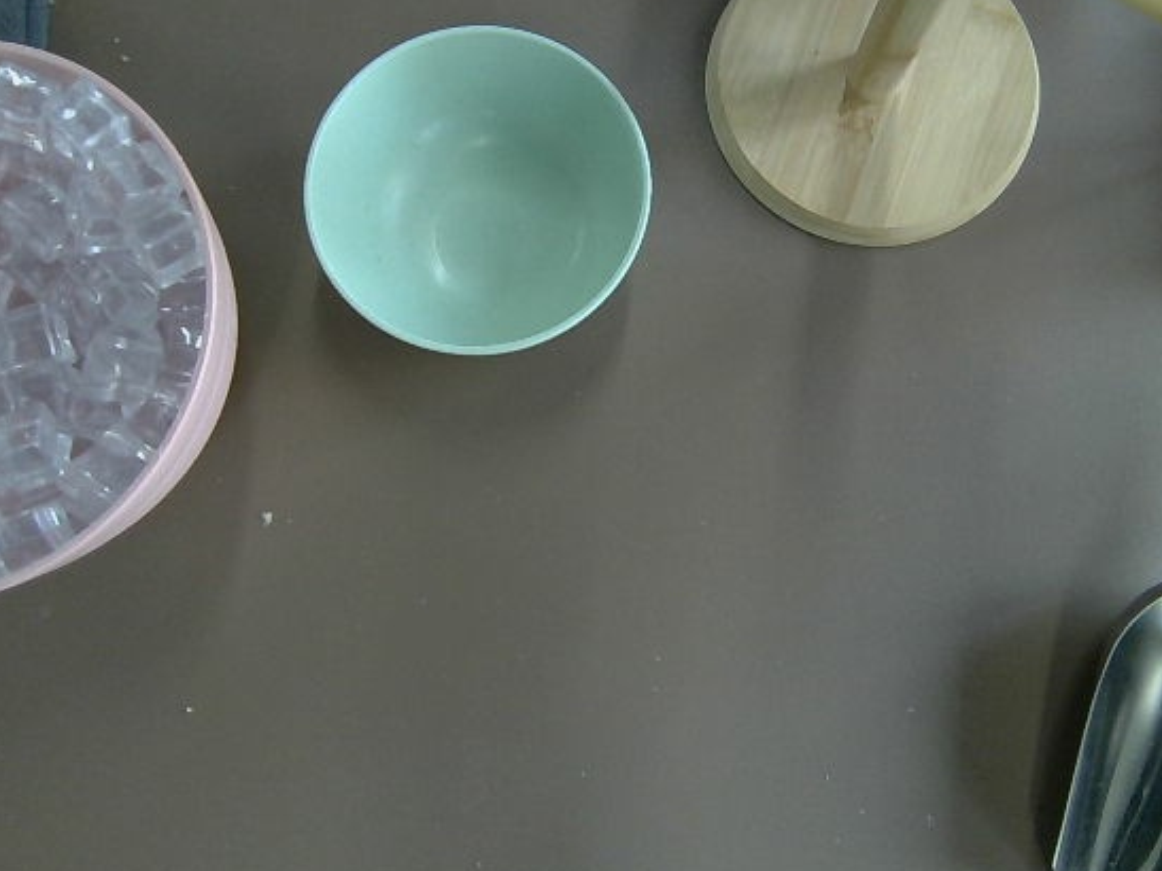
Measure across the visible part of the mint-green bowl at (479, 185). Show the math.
Physical size ≈ 13.5 cm
Opposite edges: (304, 191), (651, 191)
Apparent size = 651 - 304 = 347 px
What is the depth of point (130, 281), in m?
0.361
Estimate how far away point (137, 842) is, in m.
0.391
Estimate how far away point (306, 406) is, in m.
0.424
